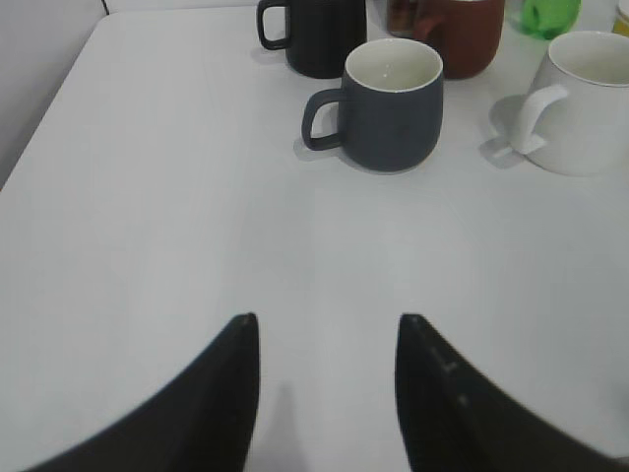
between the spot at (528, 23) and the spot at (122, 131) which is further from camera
Between the spot at (528, 23) and the spot at (122, 131), the greater distance from the camera belongs to the spot at (528, 23).

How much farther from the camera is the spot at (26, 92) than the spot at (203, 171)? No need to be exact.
The spot at (26, 92) is farther from the camera than the spot at (203, 171) by 0.08 m.

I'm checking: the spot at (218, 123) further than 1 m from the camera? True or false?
False

